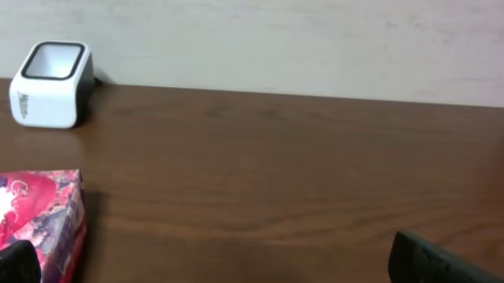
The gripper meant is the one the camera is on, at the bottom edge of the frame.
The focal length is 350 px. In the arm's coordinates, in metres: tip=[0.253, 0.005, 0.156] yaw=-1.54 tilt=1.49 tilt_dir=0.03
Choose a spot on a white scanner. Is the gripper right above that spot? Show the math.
White scanner: at (51, 85)
Going straight down, the gripper lands: below the image
Offset right in the image: about -0.198 m
Offset up in the image: about 0.357 m
Image right, in the arm's axes = (cos(yaw), sin(yaw)) = (cos(-1.54), sin(-1.54)) = (0.031, -1.000)
Image up, in the arm's axes = (-sin(yaw), cos(yaw)) = (1.000, 0.031)
Move = offset right * image right + offset up * image up = -0.198 * (0.031, -1.000) + 0.357 * (1.000, 0.031) = (0.351, 0.209) m
Goal = tip + move = (0.253, 0.005) + (0.351, 0.209) = (0.604, 0.214) m
Length of the move = sqrt(0.351^2 + 0.209^2) = 0.409 m
Lined up (within 0.02 m)? 0.409 >= 0.02, so no
